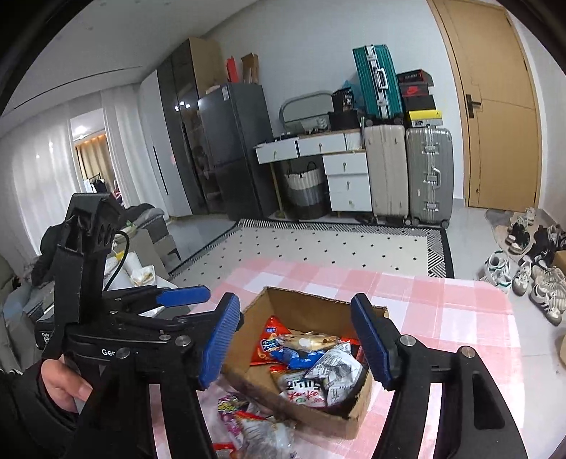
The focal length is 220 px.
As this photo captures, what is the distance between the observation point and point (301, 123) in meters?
2.396

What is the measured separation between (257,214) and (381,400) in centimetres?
251.7

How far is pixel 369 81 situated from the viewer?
1428 mm

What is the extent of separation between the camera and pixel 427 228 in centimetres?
165.3

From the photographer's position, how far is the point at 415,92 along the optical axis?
4.541ft

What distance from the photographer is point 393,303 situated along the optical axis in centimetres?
39.8

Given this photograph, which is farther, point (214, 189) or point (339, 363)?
point (214, 189)

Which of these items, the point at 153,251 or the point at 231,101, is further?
the point at 231,101

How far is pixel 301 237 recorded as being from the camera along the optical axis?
2021 mm

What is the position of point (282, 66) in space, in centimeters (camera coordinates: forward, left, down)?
(219.9, 3.6, -203.6)

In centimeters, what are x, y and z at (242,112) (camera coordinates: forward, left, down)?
(226.1, 47.6, -135.1)

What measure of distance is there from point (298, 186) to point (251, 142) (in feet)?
2.636

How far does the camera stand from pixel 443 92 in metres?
1.524

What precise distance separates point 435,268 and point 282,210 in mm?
1798

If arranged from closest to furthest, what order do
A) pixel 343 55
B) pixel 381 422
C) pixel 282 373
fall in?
pixel 381 422 < pixel 282 373 < pixel 343 55

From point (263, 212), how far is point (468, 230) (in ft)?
7.327

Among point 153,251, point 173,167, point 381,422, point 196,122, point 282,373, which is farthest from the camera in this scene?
point 173,167

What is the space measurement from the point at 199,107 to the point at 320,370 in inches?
122.72

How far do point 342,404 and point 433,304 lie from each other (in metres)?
0.289

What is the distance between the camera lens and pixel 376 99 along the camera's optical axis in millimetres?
1474

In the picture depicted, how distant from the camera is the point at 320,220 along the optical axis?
7.550 ft

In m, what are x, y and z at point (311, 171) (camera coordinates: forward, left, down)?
(2.148, -0.283, -0.588)
